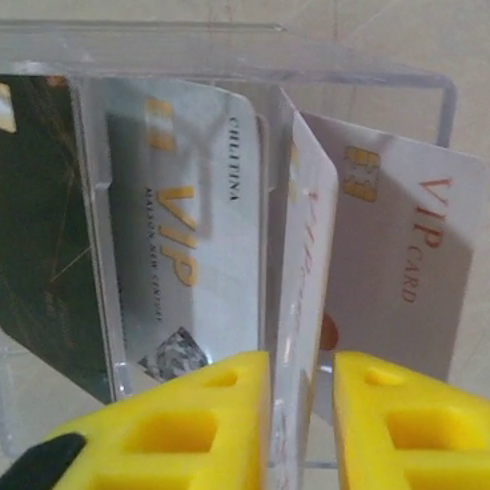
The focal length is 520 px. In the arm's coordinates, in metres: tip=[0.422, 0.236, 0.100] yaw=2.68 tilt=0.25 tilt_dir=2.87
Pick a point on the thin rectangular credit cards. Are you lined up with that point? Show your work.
Thin rectangular credit cards: pixel (187, 248)
Spot straight below the gripper: (271, 295)
Offset right in the image ≈ -0.017 m
Offset up in the image ≈ 0.007 m
Image right, in the arm's axes = (cos(yaw), sin(yaw)) = (cos(2.68), sin(2.68)) = (-0.895, 0.445)
Image up, in the arm's axes = (-sin(yaw), cos(yaw)) = (-0.445, -0.895)
Move = offset right × image right + offset up × image up = -0.017 × (-0.895, 0.445) + 0.007 × (-0.445, -0.895) = (0.012, -0.014) m
Target = tip + move = (0.422, 0.236) + (0.012, -0.014) = (0.434, 0.222) m
Distance to move = √(0.012² + (-0.014)²) = 0.018 m
Lined up (within 0.02 m)? 0.018 < 0.02, so yes
